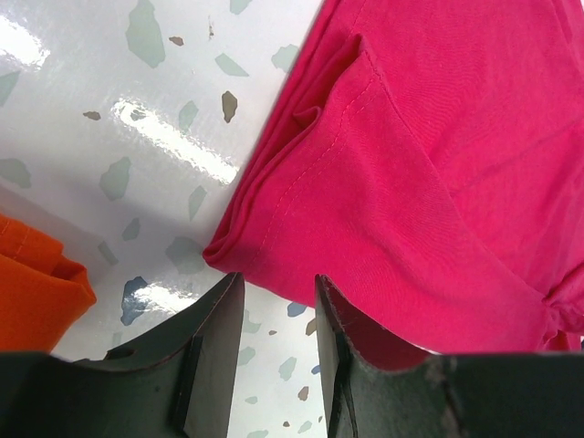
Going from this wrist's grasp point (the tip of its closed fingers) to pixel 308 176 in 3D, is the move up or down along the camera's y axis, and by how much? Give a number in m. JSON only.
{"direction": "up", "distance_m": 0.046}

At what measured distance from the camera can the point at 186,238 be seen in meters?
0.156

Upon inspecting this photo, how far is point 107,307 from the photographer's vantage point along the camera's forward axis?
0.475 ft

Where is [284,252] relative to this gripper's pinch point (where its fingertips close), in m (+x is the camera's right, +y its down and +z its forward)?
(0.001, -0.009, 0.033)

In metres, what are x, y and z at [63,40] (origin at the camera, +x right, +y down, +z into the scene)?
(-0.077, -0.060, 0.115)

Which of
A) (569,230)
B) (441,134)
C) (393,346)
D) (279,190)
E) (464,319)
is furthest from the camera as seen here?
(569,230)

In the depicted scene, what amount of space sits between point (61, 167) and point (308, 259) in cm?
11.9

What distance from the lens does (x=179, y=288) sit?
16.0 centimetres

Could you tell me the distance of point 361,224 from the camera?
0.201 m

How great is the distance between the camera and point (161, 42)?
13.1 centimetres

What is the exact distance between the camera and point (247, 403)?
20.0 cm

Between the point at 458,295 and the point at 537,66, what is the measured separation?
0.194 meters

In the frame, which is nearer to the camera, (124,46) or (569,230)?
(124,46)

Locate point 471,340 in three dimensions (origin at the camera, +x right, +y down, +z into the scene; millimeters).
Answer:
(168, 115, 341)

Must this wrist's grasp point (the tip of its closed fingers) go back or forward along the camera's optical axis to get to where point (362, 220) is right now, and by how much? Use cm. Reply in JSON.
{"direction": "forward", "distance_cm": 5.2}

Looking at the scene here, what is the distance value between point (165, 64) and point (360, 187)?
108mm

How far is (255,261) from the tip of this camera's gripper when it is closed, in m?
0.028

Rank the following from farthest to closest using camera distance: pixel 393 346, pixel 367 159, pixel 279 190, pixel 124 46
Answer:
pixel 367 159
pixel 279 190
pixel 124 46
pixel 393 346

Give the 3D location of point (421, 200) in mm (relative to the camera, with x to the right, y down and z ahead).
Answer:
(75, -13, 216)

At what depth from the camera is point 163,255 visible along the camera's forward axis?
0.152 m

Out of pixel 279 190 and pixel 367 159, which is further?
pixel 367 159

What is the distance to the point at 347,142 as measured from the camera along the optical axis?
0.559 ft

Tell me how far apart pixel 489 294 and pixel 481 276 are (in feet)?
0.098

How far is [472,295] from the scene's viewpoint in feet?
1.045

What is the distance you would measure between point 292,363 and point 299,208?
0.321 ft

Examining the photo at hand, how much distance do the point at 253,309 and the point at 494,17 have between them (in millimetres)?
242

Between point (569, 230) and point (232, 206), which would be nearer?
point (232, 206)
